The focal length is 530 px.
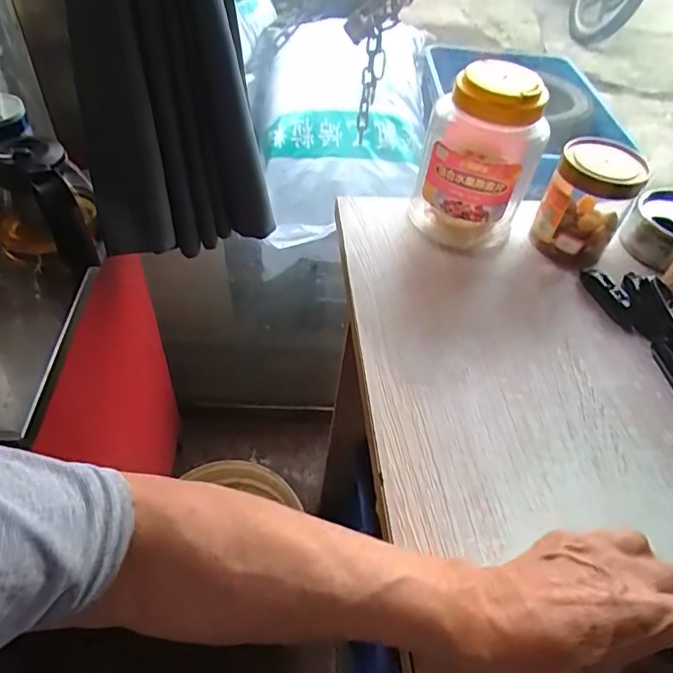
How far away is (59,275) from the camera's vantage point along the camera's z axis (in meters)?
0.564

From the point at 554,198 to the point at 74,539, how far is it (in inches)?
20.99

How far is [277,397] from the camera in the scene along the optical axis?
5.188ft

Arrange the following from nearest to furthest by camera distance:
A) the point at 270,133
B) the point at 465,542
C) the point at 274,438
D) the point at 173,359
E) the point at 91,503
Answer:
the point at 91,503 → the point at 465,542 → the point at 270,133 → the point at 274,438 → the point at 173,359

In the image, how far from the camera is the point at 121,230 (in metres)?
0.608

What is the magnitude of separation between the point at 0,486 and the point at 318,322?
1152 mm

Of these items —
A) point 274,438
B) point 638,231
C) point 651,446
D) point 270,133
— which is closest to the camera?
point 651,446

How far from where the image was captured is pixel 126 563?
11.77 inches

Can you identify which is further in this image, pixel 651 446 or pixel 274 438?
pixel 274 438

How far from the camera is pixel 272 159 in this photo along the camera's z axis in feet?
3.692

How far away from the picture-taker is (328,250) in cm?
114.9

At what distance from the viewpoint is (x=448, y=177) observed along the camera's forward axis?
0.531m

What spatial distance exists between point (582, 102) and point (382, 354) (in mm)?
1068

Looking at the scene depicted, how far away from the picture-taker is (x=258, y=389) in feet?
5.116

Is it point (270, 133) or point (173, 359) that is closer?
point (270, 133)

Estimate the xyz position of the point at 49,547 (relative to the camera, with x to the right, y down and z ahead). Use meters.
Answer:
(-0.138, 0.101, 0.252)

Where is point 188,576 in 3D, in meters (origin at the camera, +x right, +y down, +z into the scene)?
(-0.084, 0.137, 0.300)

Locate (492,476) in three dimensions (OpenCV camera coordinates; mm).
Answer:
(119, 107, 402)

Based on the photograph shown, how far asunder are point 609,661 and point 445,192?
0.419 metres

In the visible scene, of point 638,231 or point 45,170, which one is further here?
point 638,231

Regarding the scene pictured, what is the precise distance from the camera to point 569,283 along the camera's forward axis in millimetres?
566

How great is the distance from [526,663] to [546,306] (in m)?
0.353

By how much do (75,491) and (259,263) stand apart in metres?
0.917
